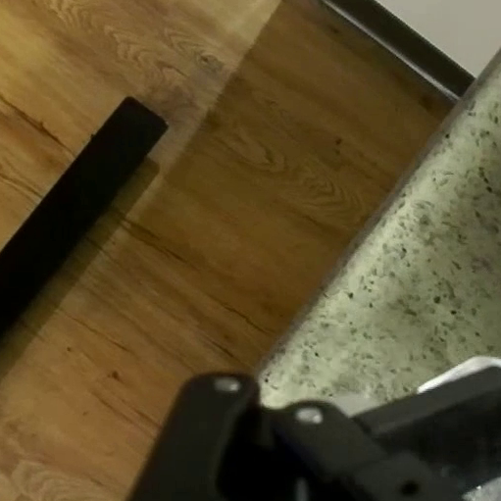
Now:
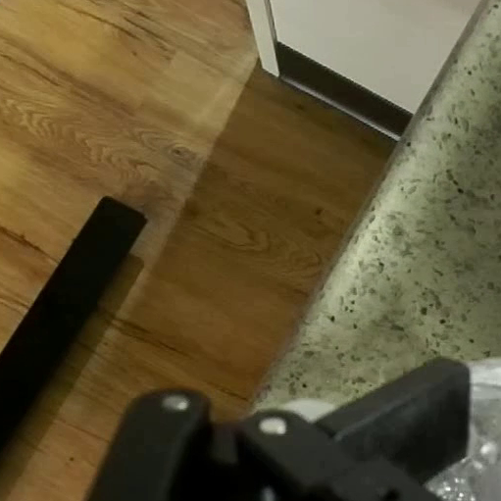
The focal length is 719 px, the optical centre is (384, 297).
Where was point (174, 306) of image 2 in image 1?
[184, 216]
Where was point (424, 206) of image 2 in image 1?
[452, 199]
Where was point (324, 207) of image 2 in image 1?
[344, 138]
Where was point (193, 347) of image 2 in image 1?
[199, 259]
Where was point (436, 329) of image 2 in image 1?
[446, 319]
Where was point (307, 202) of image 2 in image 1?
[329, 130]
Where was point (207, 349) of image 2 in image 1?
[212, 263]
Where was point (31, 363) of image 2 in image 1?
[40, 253]
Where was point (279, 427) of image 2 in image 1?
on the gripper
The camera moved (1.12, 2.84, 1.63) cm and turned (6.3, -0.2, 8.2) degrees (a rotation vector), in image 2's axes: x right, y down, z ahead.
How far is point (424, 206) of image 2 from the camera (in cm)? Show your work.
In image 1: (452, 199)
Lens distortion: small
Without the rotation = (452, 199) rotated by (-6.3, 0.2, -8.2) degrees = (445, 270)
Disparity in y = 270 - 206 = 64 px
Pixels from centre = 270 - 297 = -27 px
Depth = (focal length * move down - pixels from centre * move ahead) / disparity = (719 * 2.84 - (-27) * 1.63) / 64 = (2041.96 - (-44.01)) / 64 = 2085.97 / 64 = 32.6 cm
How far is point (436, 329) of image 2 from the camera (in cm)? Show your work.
In image 1: (446, 319)
Lens distortion: small
Without the rotation = (446, 319) rotated by (-6.3, 0.2, -8.2) degrees = (457, 389)
Disparity in y = 389 - 329 = 60 px
Pixels from centre = 389 - 297 = 92 px
Depth = (focal length * move down - pixels from centre * move ahead) / disparity = (719 * 2.84 - 92 * 1.63) / 60 = (2041.96 - 149.96) / 60 = 1892 / 60 = 31.5 cm
